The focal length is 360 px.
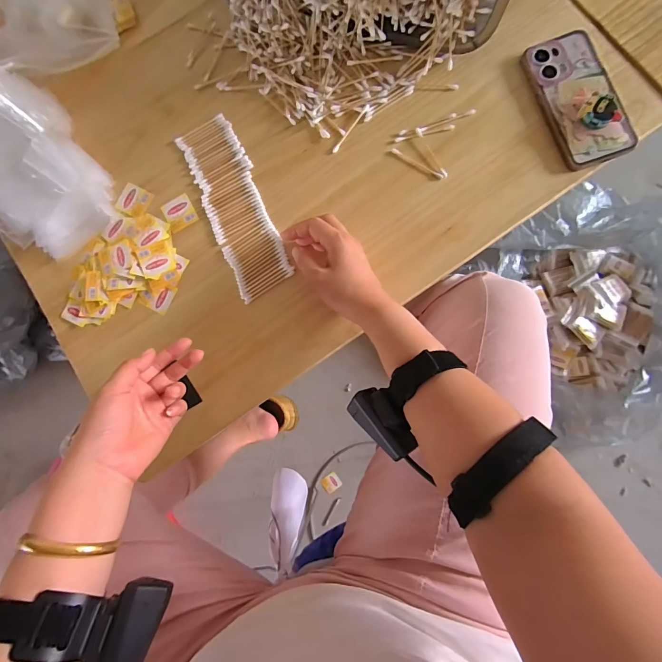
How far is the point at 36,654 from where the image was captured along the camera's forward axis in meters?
0.221

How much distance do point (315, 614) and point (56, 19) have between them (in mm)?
750

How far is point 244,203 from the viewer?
0.451m

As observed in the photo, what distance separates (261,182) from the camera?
0.455 m

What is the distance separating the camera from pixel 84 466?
281 mm

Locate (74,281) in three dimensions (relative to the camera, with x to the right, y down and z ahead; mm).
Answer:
(-338, -66, 468)

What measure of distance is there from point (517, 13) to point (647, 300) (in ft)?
2.016

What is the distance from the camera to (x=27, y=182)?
433 mm

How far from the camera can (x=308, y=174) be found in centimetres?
45.4

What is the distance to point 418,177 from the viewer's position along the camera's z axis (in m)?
0.437

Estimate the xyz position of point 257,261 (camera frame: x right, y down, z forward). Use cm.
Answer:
(-9.1, -8.7, 44.1)

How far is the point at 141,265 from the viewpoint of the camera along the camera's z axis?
450 mm

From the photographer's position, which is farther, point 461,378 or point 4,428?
point 4,428

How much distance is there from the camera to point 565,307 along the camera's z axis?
73.8 centimetres

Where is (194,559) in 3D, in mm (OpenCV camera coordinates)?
(-167, 279, 434)

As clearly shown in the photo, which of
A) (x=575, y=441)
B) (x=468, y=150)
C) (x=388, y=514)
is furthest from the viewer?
(x=575, y=441)

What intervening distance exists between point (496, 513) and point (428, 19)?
535 mm

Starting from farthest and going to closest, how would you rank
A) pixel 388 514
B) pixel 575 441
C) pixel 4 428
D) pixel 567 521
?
1. pixel 4 428
2. pixel 575 441
3. pixel 388 514
4. pixel 567 521

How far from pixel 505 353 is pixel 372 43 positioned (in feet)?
1.369

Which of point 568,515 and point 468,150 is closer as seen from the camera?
point 568,515

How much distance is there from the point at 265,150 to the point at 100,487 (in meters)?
0.412

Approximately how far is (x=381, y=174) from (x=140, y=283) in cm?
33.4

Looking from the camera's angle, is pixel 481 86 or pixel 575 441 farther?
pixel 575 441
